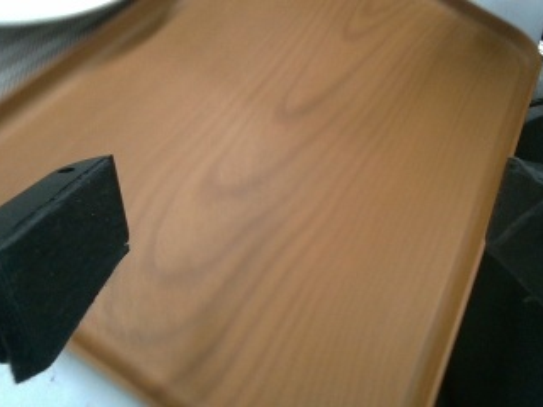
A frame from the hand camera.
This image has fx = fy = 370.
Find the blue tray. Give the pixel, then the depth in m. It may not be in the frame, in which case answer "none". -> none
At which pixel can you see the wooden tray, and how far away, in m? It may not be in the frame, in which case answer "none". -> (304, 109), 0.243 m
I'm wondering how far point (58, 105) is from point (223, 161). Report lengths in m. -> Roughly 0.099 m.
